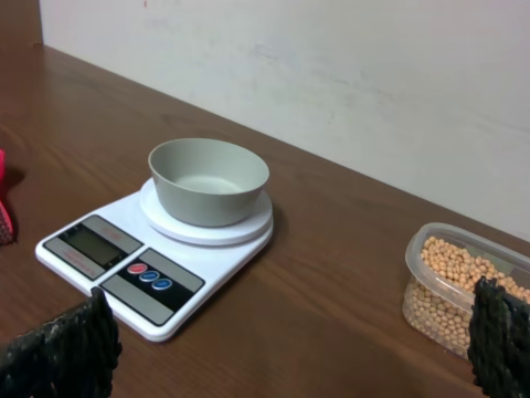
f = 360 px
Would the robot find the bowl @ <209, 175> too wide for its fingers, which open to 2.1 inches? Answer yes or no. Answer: yes
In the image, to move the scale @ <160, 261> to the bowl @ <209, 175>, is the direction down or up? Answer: up
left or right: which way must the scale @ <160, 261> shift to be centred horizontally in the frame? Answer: right
